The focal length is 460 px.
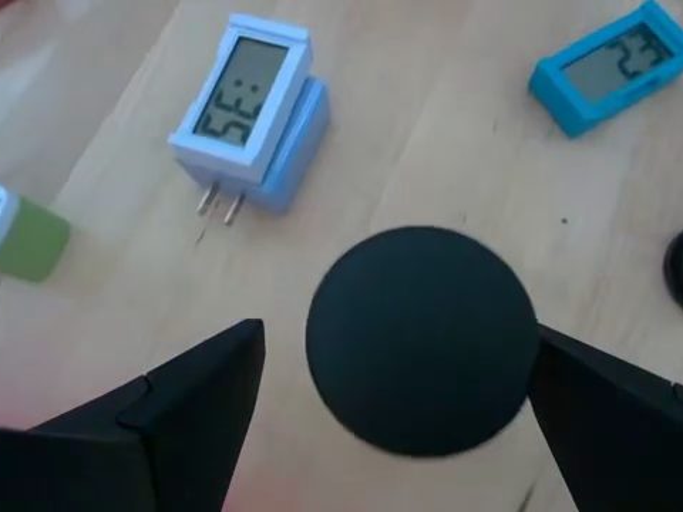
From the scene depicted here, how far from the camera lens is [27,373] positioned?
0.196m

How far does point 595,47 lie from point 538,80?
0.028m

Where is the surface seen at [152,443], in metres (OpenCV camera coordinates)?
(-0.025, 0.024, 0.060)

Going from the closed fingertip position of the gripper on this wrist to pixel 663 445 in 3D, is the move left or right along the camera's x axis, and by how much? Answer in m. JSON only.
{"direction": "right", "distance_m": 0.033}

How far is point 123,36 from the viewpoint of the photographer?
0.240m

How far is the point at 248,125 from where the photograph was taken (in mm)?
175

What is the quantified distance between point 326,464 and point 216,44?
20.5cm

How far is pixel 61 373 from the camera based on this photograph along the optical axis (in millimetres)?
195

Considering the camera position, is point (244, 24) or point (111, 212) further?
point (111, 212)

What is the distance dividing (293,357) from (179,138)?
0.318ft

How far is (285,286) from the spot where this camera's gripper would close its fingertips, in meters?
0.096

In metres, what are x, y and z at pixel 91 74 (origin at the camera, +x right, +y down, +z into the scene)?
(-0.127, -0.092, 0.235)

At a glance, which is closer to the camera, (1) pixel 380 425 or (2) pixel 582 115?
(1) pixel 380 425

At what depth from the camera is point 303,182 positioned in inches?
8.28

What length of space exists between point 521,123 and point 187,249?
0.533 ft

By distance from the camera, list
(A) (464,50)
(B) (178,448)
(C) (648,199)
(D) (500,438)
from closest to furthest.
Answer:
(B) (178,448)
(D) (500,438)
(C) (648,199)
(A) (464,50)

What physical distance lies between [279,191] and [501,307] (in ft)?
0.417

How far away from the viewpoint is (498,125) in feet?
0.692

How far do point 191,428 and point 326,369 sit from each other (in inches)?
0.93

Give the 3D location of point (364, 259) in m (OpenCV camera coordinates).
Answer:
(0.004, 0.001, 0.086)

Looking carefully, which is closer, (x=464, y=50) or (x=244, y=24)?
(x=244, y=24)

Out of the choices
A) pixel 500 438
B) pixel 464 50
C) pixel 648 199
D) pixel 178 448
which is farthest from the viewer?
pixel 464 50

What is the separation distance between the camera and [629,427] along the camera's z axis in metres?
0.069

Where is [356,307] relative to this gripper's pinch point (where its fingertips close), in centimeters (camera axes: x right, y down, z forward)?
(-0.9, -1.1, -2.6)

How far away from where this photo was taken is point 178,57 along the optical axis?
234mm

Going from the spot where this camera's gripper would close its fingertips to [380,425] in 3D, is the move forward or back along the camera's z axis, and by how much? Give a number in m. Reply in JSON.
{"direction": "back", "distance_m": 0.032}

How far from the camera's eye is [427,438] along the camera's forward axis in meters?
0.076
